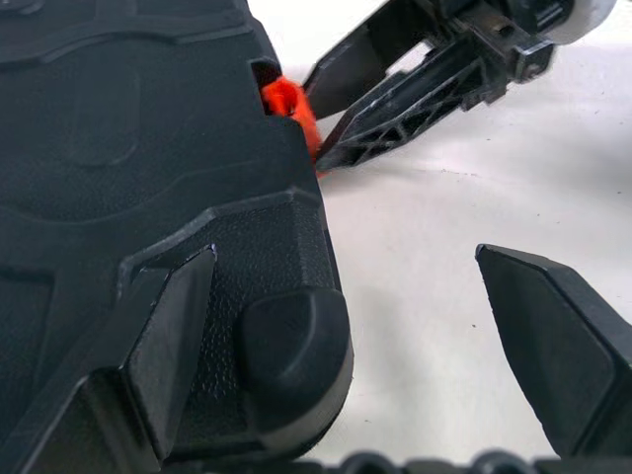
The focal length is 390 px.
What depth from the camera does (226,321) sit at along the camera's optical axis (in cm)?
10.0

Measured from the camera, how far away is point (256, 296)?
10.4cm

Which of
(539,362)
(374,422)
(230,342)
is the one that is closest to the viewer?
(539,362)

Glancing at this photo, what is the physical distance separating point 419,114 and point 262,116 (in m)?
0.06

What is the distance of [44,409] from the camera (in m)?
0.05

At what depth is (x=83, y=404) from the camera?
0.06 meters

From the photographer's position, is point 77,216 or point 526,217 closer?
point 77,216

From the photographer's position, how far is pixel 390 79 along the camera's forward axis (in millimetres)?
150

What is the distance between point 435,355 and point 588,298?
0.252ft

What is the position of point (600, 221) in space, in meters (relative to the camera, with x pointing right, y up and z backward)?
(0.129, 0.008, -0.173)

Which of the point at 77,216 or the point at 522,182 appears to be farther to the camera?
the point at 522,182

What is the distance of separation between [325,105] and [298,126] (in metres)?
0.04

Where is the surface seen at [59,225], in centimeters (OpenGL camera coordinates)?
(-7.7, 0.4, -11.6)

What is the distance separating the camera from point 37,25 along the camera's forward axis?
0.565 feet

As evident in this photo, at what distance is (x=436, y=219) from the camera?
0.17m

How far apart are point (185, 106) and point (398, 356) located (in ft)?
0.40

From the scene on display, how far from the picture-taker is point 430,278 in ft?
0.52

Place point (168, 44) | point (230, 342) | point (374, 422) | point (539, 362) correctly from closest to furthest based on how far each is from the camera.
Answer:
point (539, 362), point (230, 342), point (374, 422), point (168, 44)

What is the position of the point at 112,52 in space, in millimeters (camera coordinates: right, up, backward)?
(-87, 80, -163)

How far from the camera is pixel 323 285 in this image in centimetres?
10.9

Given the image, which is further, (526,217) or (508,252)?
(526,217)

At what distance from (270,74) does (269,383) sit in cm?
12.4
